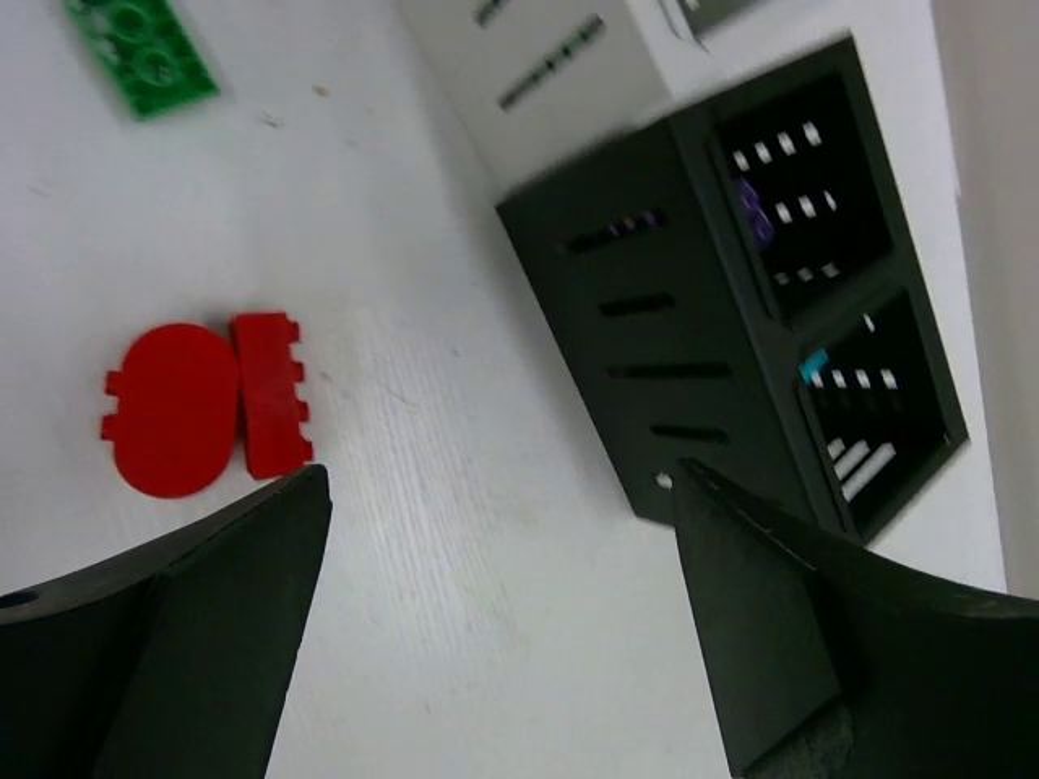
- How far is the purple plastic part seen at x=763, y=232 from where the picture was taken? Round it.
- About 0.30 m
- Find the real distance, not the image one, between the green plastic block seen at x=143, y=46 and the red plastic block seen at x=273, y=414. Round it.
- About 0.14 m
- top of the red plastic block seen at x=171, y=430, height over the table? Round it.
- About 0.03 m
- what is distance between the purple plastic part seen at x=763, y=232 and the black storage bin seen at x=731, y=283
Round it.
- About 0.10 m
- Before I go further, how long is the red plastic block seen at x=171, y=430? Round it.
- About 0.06 m
